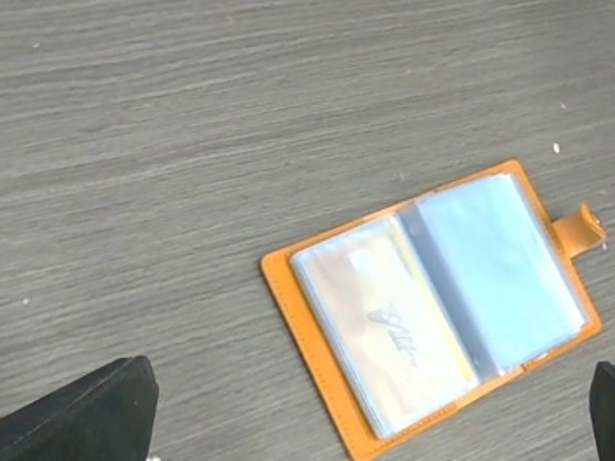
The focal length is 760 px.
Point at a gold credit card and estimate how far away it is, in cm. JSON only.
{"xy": [360, 275], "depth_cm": 35.8}
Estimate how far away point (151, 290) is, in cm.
32.6
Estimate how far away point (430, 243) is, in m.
0.373
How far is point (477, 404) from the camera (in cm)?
37.2
